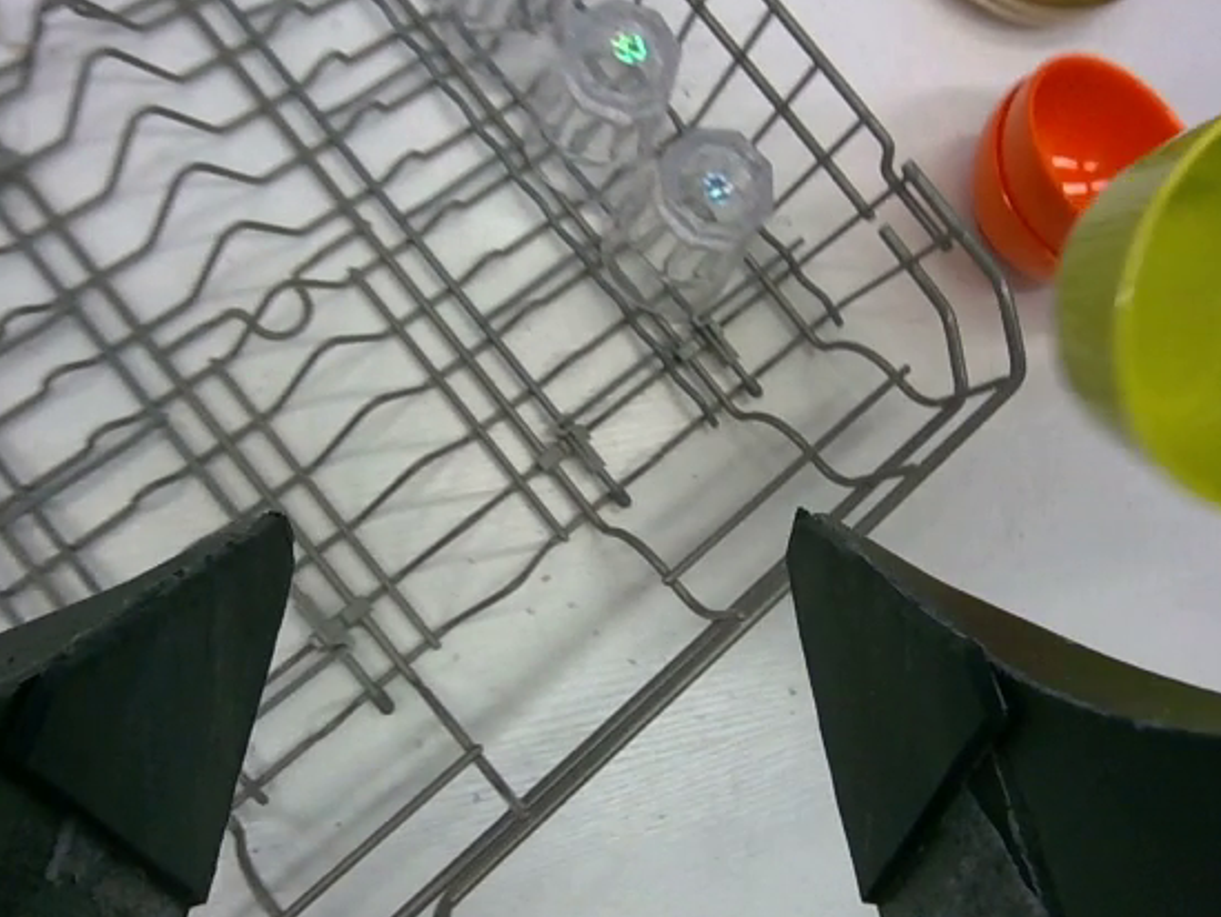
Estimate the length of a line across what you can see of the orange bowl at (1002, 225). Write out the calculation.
Actual size ~ 7.5 cm
Edges: (989, 121), (1026, 277)
Size in pixels = sqrt((1026 - 989)**2 + (277 - 121)**2) = 160 px
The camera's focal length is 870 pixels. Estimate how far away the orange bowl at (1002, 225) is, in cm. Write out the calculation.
Depth = focal length * actual size / size in pixels = 870 * 7.5 / 160 = 40.8 cm
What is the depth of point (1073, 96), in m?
0.413
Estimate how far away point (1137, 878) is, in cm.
6.0
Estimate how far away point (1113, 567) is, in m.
0.437
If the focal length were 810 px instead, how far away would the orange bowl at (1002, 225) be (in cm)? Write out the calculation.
Depth = focal length * actual size / size in pixels = 810 * 7.5 / 160 = 38.0 cm
